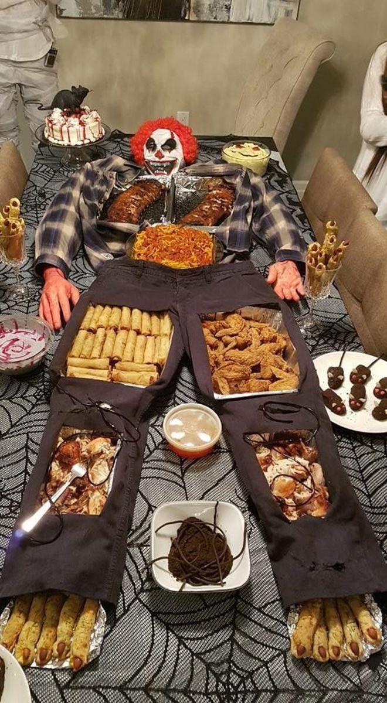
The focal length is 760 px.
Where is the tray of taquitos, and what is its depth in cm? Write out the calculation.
Position in the image: (120, 345)
Opposite edges: (67, 355), (171, 337)
Size in the image = sqrt((171 - 67)**2 + (355 - 337)**2) = 106 px
Physical size ~ 25.0 cm
Depth = focal length * physical size / size in the image = 760 * 25.0 / 106 = 179.2 cm
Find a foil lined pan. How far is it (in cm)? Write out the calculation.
Position in the image: (278, 327)
Opposite edges: (264, 395), (268, 308)
Size in the image = sqrt((268 - 264)**2 + (395 - 308)**2) = 87 px
Physical size ~ 21.6 cm
Depth = focal length * physical size / size in the image = 760 * 21.6 / 87 = 188.7 cm
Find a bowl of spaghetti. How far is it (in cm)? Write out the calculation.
Position in the image: (175, 246)
Opposite edges: (126, 243), (222, 249)
Size in the image = sqrt((222 - 126)**2 + (249 - 243)**2) = 96 px
Physical size ~ 27.3 cm
Depth = focal length * physical size / size in the image = 760 * 27.3 / 96 = 216.1 cm
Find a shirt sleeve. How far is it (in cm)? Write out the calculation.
Position in the image: (61, 228)
Opposite edges: (40, 273), (87, 164)
Size in the image = sqrt((87 - 40)**2 + (273 - 164)**2) = 119 px
Physical size ~ 34.0 cm
Depth = focal length * physical size / size in the image = 760 * 34.0 / 119 = 217.1 cm
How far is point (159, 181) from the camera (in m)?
2.551
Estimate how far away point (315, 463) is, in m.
1.568
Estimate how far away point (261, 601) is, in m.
1.423
